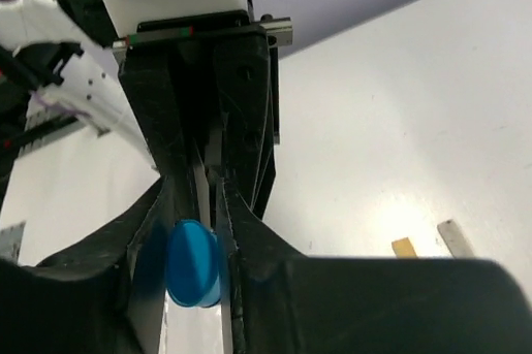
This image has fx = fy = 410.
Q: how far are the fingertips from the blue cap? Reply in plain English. Distance from the fingertips to the blue cap: 3 cm.
